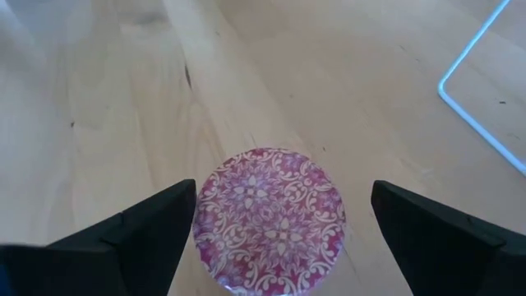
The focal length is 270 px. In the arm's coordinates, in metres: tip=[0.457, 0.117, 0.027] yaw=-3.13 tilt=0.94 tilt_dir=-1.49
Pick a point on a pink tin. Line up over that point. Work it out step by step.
Pink tin: at (269, 218)
Spot straight below the gripper: (287, 192)
Error right in the picture ≈ -0.007 m
Error up in the picture ≈ -0.010 m
Picture right, in the arm's axes = (cos(yaw), sin(yaw)) = (cos(-3.13), sin(-3.13)) = (-1.000, -0.012)
Picture up, in the arm's axes = (-sin(yaw), cos(yaw)) = (0.012, -1.000)
Move = error right × picture right + error up × picture up = -0.007 × (-1.000, -0.012) + (-0.010) × (0.012, -1.000) = (0.007, 0.010) m
Target = tip + move = (0.457, 0.117) + (0.007, 0.010) = (0.464, 0.127) m
Length of the move = √(0.007² + 0.010²) = 0.012 m
Already lined up (within 0.02 m)? 0.012 < 0.02, so yes
